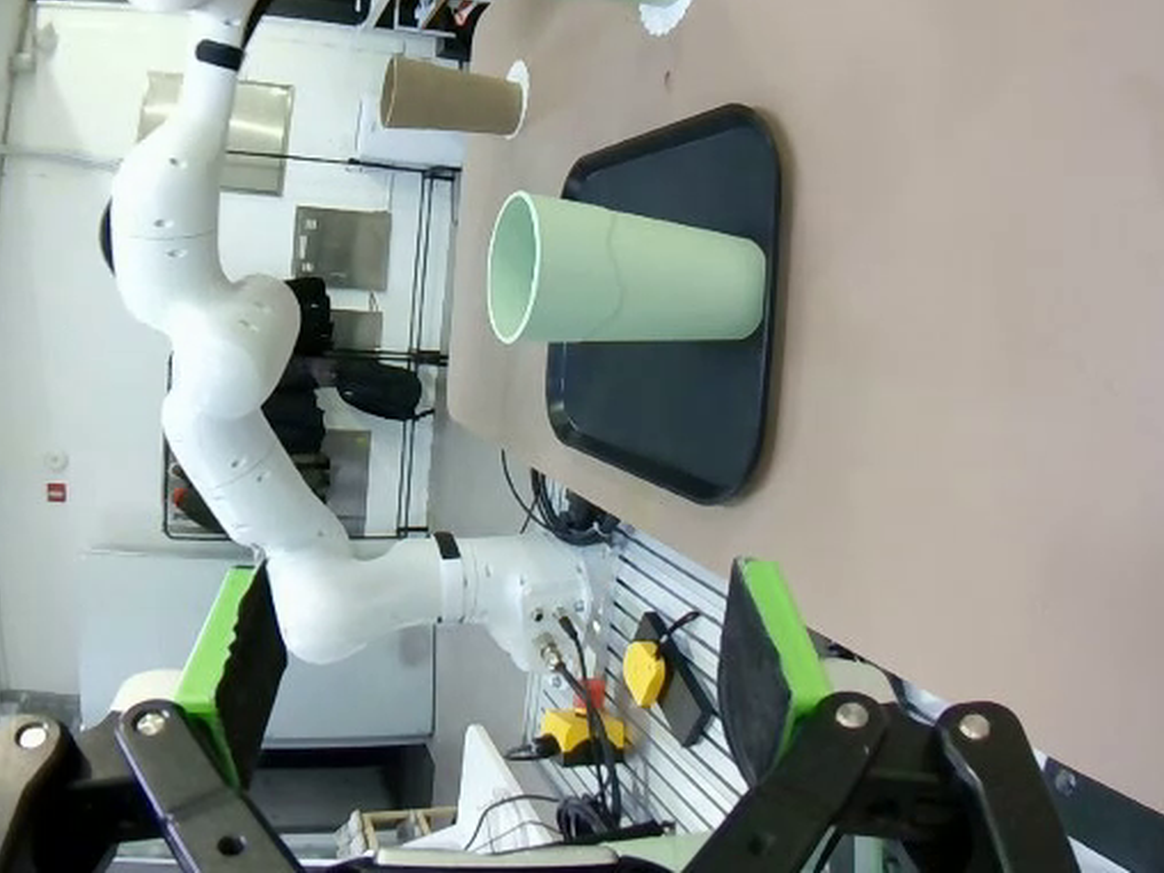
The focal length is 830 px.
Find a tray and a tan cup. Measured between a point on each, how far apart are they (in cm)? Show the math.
Tray: pixel (672, 413), depth ≈ 59.9 cm
Tan cup: pixel (422, 95), depth ≈ 90.2 cm
Gap in the image plane ≈ 39.1 cm
Depth gap = 90.2 - 59.9 = 30.3 cm
Distance = √(gap in the image plane² + depth gap²) = √(39.1² + 30.3²) = 49.5 cm
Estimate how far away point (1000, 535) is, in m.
0.312
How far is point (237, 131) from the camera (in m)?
4.090
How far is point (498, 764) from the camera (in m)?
1.149
